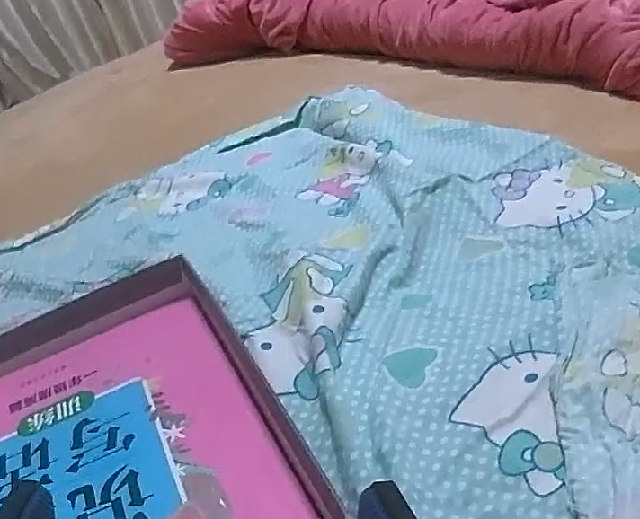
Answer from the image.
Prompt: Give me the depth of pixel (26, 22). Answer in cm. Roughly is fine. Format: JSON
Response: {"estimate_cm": 230}

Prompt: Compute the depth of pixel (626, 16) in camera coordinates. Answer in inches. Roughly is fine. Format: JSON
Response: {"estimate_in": 19}

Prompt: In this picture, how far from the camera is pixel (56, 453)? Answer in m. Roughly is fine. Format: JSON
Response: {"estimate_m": 0.25}

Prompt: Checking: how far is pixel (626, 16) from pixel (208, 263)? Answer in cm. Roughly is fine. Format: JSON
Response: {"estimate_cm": 51}

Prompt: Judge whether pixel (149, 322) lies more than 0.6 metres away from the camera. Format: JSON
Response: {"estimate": false}

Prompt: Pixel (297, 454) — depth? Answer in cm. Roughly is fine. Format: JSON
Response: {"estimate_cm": 21}

